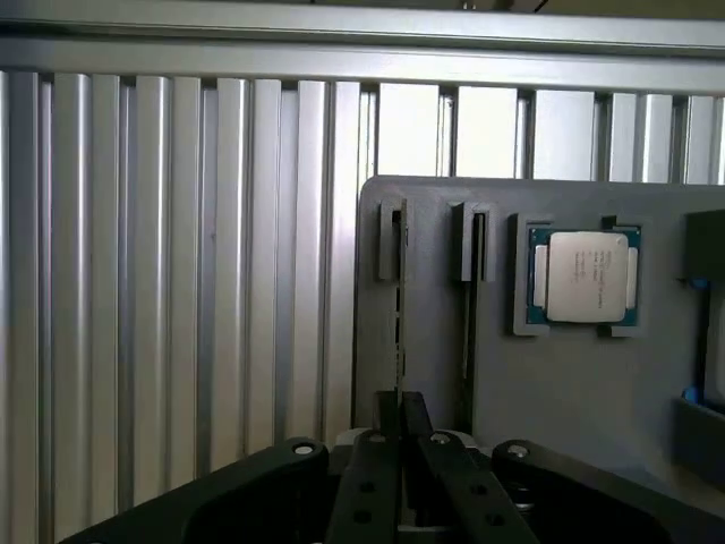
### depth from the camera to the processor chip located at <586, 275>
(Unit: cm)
20.5 cm

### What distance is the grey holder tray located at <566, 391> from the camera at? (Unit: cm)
22.0 cm

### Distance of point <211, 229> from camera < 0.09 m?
No

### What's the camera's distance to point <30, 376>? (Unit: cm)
22.2 cm

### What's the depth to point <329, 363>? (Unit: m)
0.225 m

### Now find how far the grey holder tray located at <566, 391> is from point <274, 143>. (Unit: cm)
19.1 cm

